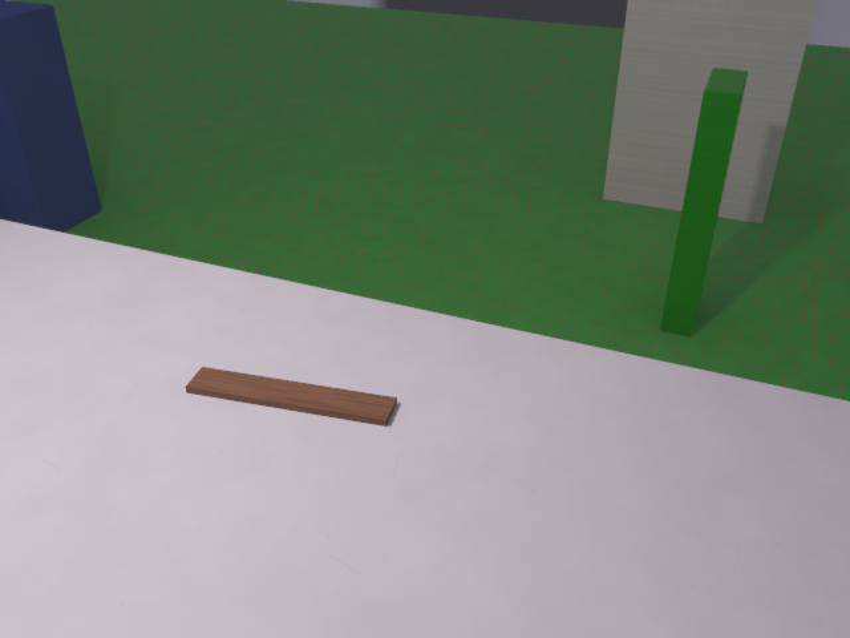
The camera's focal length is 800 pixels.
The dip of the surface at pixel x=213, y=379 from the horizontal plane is 0 deg.
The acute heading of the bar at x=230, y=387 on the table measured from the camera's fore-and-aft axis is 75 deg.
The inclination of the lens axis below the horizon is 32 deg.
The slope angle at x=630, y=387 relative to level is 0 deg.
